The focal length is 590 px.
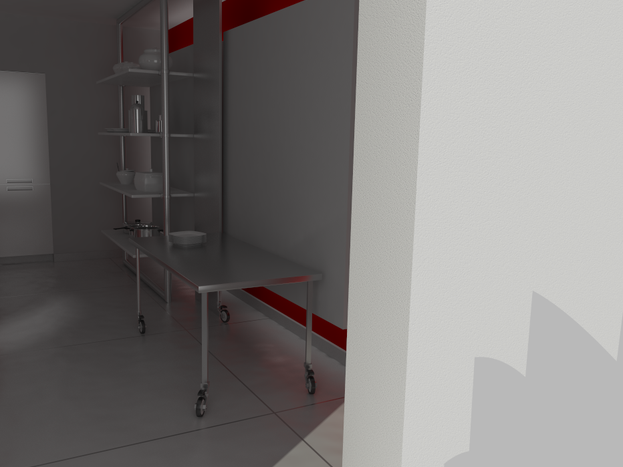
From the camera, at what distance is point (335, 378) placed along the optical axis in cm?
357

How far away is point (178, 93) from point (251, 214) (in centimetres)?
194

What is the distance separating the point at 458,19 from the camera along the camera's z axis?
1.53m

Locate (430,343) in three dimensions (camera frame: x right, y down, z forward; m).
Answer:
(0.33, 0.31, 1.65)

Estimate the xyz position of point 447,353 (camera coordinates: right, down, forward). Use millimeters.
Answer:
(386, 342, 1687)

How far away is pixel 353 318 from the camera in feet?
6.02

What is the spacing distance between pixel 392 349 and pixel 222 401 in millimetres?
1792

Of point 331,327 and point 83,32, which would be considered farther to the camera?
point 83,32

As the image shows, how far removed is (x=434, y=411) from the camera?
170 cm

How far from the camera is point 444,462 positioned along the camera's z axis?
1.75 m

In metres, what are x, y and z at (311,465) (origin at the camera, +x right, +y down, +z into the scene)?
(0.00, 1.02, 2.60)

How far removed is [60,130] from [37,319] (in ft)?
8.66

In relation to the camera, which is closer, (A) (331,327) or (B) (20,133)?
(A) (331,327)

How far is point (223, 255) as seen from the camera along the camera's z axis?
3723 mm

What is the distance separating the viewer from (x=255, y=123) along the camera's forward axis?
4080mm

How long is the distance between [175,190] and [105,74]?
6.80ft

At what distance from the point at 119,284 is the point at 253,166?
2280 millimetres

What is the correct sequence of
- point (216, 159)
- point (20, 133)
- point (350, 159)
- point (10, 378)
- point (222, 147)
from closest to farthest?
point (350, 159) < point (10, 378) < point (216, 159) < point (222, 147) < point (20, 133)

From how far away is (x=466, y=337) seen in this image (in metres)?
1.71

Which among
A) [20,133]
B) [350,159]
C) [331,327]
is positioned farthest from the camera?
[20,133]

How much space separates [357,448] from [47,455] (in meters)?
1.55

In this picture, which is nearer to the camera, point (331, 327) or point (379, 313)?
point (379, 313)

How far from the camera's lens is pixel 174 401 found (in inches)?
126
